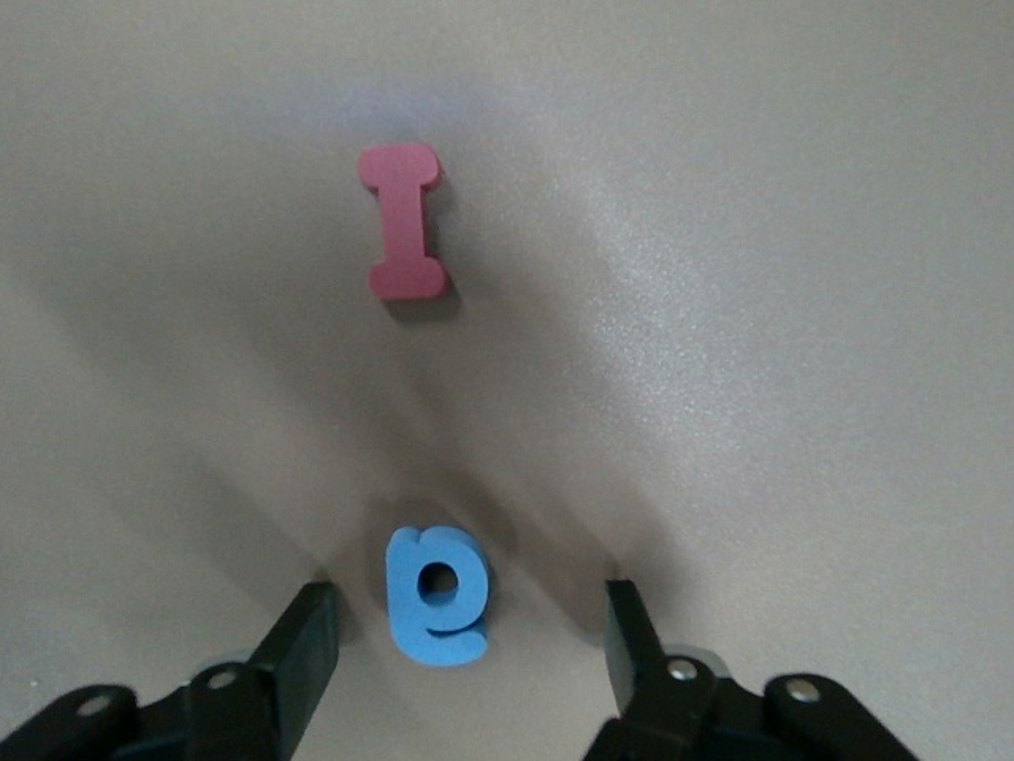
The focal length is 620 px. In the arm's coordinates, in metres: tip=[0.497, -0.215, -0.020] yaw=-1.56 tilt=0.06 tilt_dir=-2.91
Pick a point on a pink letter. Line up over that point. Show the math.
Pink letter: at (400, 173)
Where the gripper would land: (470, 606)
Error right in the picture ≈ -0.011 m
Error up in the picture ≈ 0.108 m
Picture right, in the arm's axes = (cos(yaw), sin(yaw)) = (cos(-1.56), sin(-1.56)) = (0.011, -1.000)
Picture up, in the arm's axes = (-sin(yaw), cos(yaw)) = (1.000, 0.011)
Move = error right · picture right + error up · picture up = -0.011 · (0.011, -1.000) + 0.108 · (1.000, 0.011) = (0.108, 0.012) m
Target = tip + move = (0.497, -0.215) + (0.108, 0.012) = (0.605, -0.203) m
Length of the move = √(0.108² + 0.012²) = 0.109 m
Lined up before moving (within 0.02 m)? 0.109 ≥ 0.02, so no
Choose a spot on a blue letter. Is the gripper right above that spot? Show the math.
Blue letter: at (438, 627)
Where the gripper would land: (470, 606)
Error right in the picture ≈ -0.007 m
Error up in the picture ≈ 0.007 m (measured parallel to the ground, though from here the point appears below the landing spot)
Picture right, in the arm's axes = (cos(yaw), sin(yaw)) = (cos(-1.56), sin(-1.56)) = (0.011, -1.000)
Picture up, in the arm's axes = (-sin(yaw), cos(yaw)) = (1.000, 0.011)
Move = error right · picture right + error up · picture up = -0.007 · (0.011, -1.000) + 0.007 · (1.000, 0.011) = (0.007, 0.007) m
Target = tip + move = (0.497, -0.215) + (0.007, 0.007) = (0.504, -0.208) m
Length of the move = √(0.007² + 0.007²) = 0.010 m
Lined up (within 0.02 m)? 0.010 < 0.02, so yes
